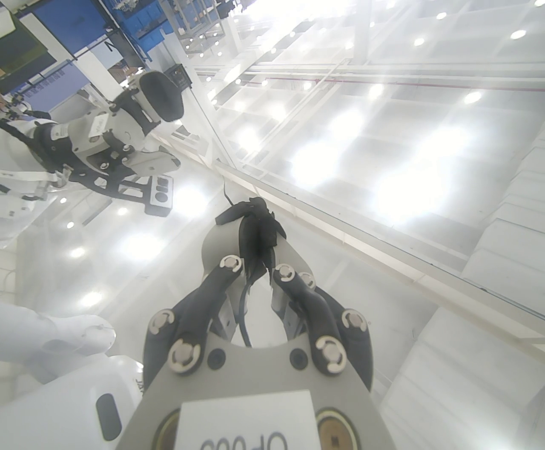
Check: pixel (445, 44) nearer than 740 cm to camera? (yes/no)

Yes.

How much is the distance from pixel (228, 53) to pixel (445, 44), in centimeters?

514.3 cm.

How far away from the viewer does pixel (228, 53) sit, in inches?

220.6 in.

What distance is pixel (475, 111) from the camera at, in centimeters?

322.0 cm.

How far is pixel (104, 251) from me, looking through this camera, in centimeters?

474.3 cm.

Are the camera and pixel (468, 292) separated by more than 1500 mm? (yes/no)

Yes.

